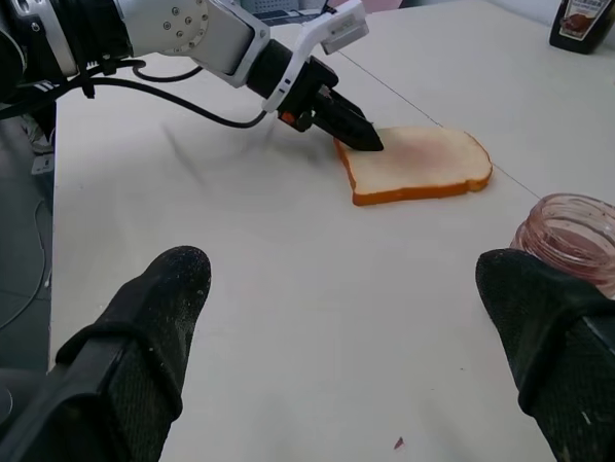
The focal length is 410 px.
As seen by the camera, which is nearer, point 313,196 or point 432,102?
point 313,196

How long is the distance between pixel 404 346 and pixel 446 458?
67 mm

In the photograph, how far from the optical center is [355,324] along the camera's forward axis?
0.886 ft

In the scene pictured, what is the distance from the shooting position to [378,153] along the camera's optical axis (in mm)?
407

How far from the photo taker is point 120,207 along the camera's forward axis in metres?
0.360

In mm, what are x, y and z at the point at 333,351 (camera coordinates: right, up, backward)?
(16, -76, -256)

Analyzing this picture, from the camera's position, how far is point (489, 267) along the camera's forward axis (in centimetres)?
9.9

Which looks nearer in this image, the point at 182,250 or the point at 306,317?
the point at 182,250

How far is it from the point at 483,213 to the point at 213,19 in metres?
0.288

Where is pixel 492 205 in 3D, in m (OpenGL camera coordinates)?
(0.167, 0.023, -0.368)

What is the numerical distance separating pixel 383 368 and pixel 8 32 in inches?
12.96

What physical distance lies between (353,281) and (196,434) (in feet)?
0.472

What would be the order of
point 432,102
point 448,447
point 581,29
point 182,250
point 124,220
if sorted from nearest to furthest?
1. point 182,250
2. point 448,447
3. point 124,220
4. point 432,102
5. point 581,29

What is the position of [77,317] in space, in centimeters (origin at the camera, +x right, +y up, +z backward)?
(-16.1, -6.1, -27.9)

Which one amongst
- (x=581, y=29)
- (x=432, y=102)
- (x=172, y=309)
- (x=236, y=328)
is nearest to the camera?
(x=172, y=309)

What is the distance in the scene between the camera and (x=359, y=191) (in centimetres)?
35.9

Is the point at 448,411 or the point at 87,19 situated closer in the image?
the point at 448,411

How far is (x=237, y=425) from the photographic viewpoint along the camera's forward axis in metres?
0.222

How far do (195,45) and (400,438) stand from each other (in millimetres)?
335

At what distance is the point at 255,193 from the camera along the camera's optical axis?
37.1 cm

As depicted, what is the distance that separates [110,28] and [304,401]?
0.972 feet

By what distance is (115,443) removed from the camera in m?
0.059

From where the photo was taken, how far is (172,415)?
7.5 centimetres
